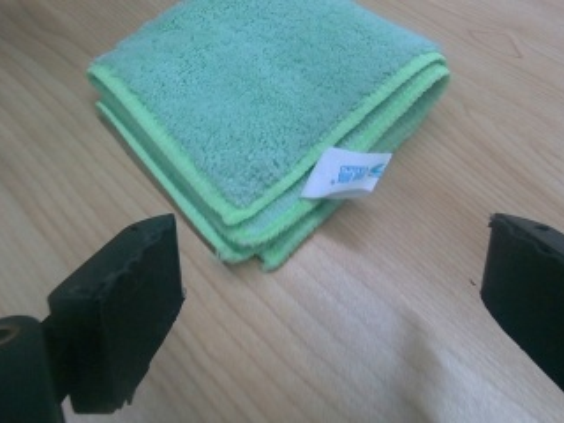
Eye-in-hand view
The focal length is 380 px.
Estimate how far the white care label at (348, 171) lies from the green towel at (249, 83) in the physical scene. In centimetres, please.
6.1 cm

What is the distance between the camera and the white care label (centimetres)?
Close to 13.9 cm.

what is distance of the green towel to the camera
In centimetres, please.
Around 16.3 cm.

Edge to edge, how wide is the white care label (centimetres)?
Close to 1.7 cm.

